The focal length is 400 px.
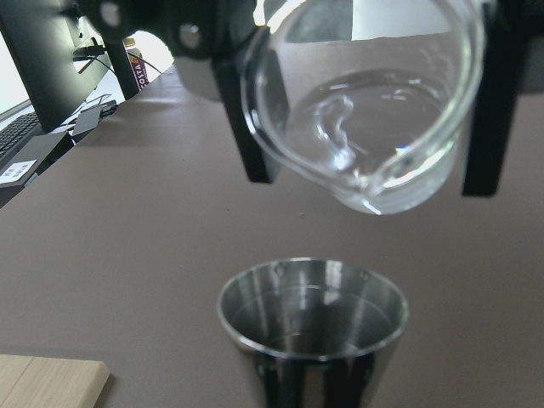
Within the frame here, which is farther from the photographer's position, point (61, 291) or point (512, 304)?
point (61, 291)

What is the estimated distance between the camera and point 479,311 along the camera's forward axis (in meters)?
0.325

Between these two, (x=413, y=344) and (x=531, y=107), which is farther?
(x=531, y=107)

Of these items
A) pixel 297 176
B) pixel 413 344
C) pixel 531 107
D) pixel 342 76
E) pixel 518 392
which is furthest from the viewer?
pixel 531 107

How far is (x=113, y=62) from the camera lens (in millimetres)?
901

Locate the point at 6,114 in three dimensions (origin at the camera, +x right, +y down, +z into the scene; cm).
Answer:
(-84.3, -29.2, 124.7)

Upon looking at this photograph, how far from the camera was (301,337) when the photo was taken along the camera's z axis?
0.116 m

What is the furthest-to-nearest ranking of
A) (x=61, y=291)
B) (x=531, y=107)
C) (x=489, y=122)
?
(x=531, y=107) → (x=61, y=291) → (x=489, y=122)

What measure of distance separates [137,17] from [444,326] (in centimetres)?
31.8

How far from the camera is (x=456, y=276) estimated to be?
0.359 meters

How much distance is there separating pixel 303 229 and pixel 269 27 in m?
0.353

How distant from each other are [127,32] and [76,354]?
33.2cm

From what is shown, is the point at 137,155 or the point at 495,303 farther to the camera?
the point at 137,155

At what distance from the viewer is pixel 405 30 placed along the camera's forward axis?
0.341 feet

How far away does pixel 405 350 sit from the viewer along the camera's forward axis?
30.6 centimetres

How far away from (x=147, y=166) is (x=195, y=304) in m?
0.318

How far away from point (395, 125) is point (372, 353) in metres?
0.062

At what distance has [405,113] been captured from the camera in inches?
4.37

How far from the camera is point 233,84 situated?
99 millimetres

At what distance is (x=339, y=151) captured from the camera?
113 millimetres

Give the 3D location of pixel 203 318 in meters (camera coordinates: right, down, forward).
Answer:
(-0.062, 0.101, 0.358)

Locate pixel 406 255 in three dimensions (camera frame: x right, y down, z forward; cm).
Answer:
(13.2, 4.8, 38.9)

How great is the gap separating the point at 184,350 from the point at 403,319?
27.1cm
